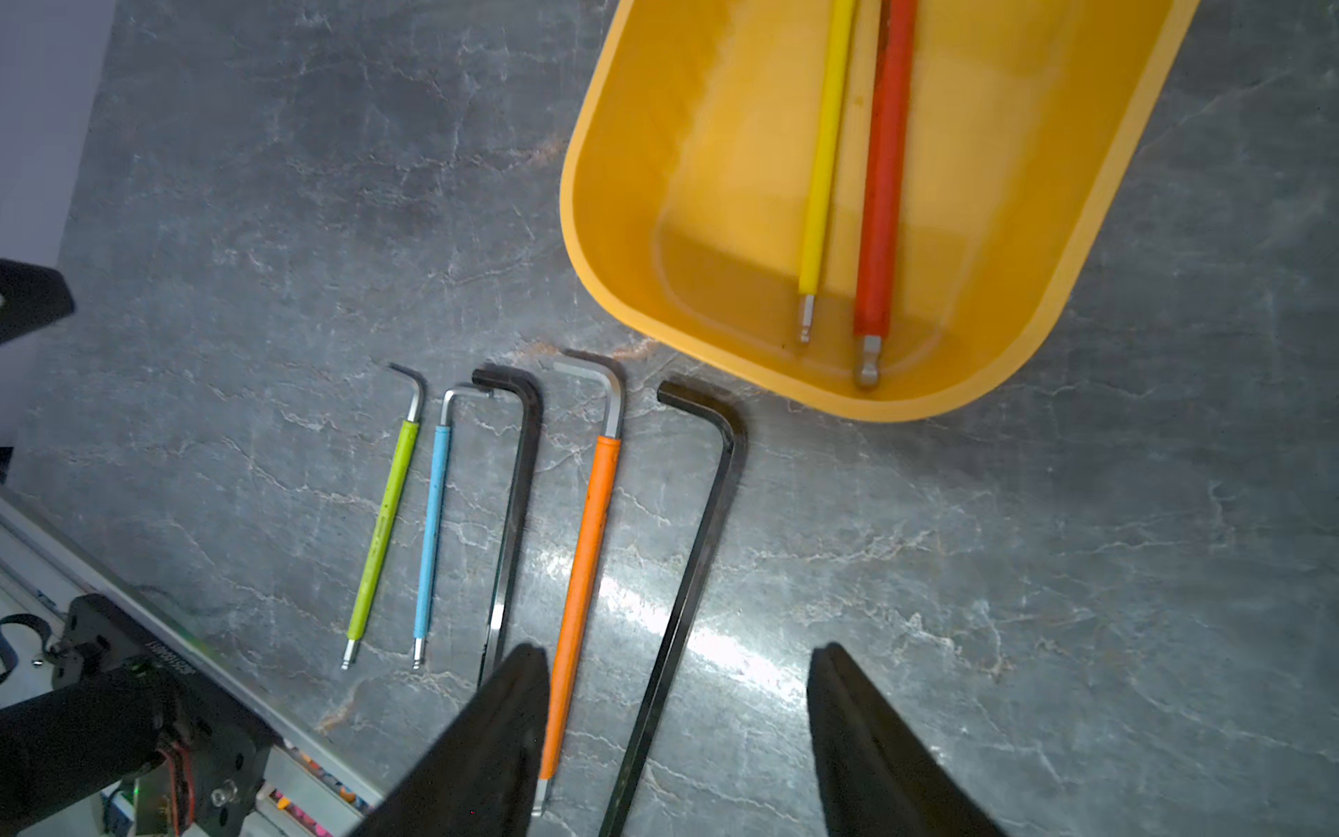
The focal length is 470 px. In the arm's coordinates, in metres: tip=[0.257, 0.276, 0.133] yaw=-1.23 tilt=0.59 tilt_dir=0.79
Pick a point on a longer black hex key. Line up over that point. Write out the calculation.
Longer black hex key: pixel (692, 566)
Where the gripper would land: (745, 547)
Gap right in the picture ≈ -0.024 m
Gap up in the picture ≈ -0.007 m
Picture right, in the arm's axes = (cos(yaw), sin(yaw)) = (cos(-1.23), sin(-1.23)) = (0.334, -0.942)
Picture up, in the arm's axes = (-sin(yaw), cos(yaw)) = (0.942, 0.334)
Move = gap right × picture right + gap up × picture up = -0.024 × (0.334, -0.942) + (-0.007) × (0.942, 0.334) = (-0.015, 0.020) m
New position = tip + move = (0.257, 0.276) + (-0.015, 0.020) = (0.242, 0.296) m
Length of the move = √((-0.015)² + 0.020²) = 0.025 m
Lined up to begin with (within 0.02 m)? 0.025 ≥ 0.02, so no
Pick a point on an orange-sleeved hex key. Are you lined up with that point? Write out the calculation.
Orange-sleeved hex key: pixel (586, 566)
Where the gripper would land: (745, 547)
Gap right in the picture ≈ -0.075 m
Gap up in the picture ≈ -0.011 m
Picture right, in the arm's axes = (cos(yaw), sin(yaw)) = (cos(-1.23), sin(-1.23)) = (0.334, -0.942)
Picture up, in the arm's axes = (-sin(yaw), cos(yaw)) = (0.942, 0.334)
Move = gap right × picture right + gap up × picture up = -0.075 × (0.334, -0.942) + (-0.011) × (0.942, 0.334) = (-0.035, 0.067) m
New position = tip + move = (0.257, 0.276) + (-0.035, 0.067) = (0.222, 0.343) m
Length of the move = √((-0.035)² + 0.067²) = 0.076 m
Lined up (within 0.02 m)? 0.076 ≥ 0.02, so no
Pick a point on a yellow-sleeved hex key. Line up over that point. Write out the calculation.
Yellow-sleeved hex key: pixel (821, 182)
Where the gripper would land: (745, 547)
Gap right in the picture ≈ 0.033 m
Gap up in the picture ≈ 0.151 m
Picture right, in the arm's axes = (cos(yaw), sin(yaw)) = (cos(-1.23), sin(-1.23)) = (0.334, -0.942)
Picture up, in the arm's axes = (-sin(yaw), cos(yaw)) = (0.942, 0.334)
Move = gap right × picture right + gap up × picture up = 0.033 × (0.334, -0.942) + 0.151 × (0.942, 0.334) = (0.153, 0.019) m
New position = tip + move = (0.257, 0.276) + (0.153, 0.019) = (0.410, 0.295) m
Length of the move = √(0.153² + 0.019²) = 0.154 m
Lined up to begin with (within 0.02 m)? 0.154 ≥ 0.02, so no
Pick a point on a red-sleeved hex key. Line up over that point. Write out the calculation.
Red-sleeved hex key: pixel (881, 217)
Where the gripper would land: (745, 547)
Gap right in the picture ≈ 0.056 m
Gap up in the picture ≈ 0.131 m
Picture right, in the arm's axes = (cos(yaw), sin(yaw)) = (cos(-1.23), sin(-1.23)) = (0.334, -0.942)
Picture up, in the arm's axes = (-sin(yaw), cos(yaw)) = (0.942, 0.334)
Move = gap right × picture right + gap up × picture up = 0.056 × (0.334, -0.942) + 0.131 × (0.942, 0.334) = (0.142, -0.009) m
New position = tip + move = (0.257, 0.276) + (0.142, -0.009) = (0.399, 0.267) m
Length of the move = √(0.142² + (-0.009)²) = 0.142 m
Lined up to begin with (within 0.02 m)? 0.142 ≥ 0.02, so no
